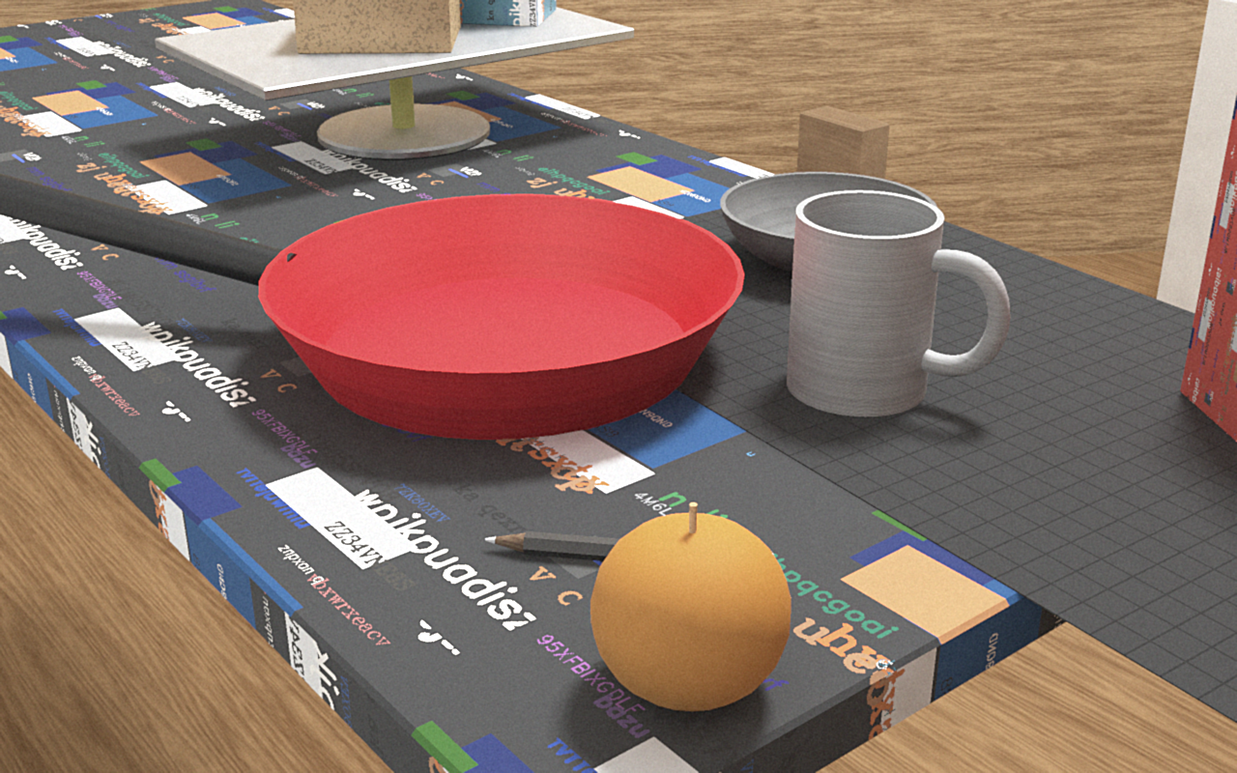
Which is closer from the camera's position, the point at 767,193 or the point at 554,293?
the point at 554,293

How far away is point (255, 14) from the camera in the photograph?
150.5 centimetres

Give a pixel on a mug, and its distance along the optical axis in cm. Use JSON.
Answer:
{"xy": [877, 303], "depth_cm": 64.8}

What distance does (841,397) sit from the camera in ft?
2.202

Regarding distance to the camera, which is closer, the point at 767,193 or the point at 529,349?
the point at 529,349

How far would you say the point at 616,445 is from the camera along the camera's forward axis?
0.649 m

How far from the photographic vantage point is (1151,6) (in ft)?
10.202

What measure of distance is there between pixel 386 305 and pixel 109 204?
0.153 meters

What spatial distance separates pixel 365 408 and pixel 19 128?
0.610 m

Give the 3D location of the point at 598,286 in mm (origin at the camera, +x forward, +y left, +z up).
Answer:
(809, 11, 56)

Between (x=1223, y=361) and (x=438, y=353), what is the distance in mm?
375

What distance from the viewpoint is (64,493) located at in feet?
7.751

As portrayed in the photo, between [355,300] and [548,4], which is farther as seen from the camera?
[548,4]

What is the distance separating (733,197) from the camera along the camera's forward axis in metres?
0.864

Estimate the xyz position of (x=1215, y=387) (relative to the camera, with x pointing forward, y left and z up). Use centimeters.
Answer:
(66.4, -27.6, -0.1)

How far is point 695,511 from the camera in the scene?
1.515 feet

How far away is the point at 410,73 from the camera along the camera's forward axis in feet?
3.203

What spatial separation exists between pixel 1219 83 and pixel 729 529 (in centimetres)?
231.0
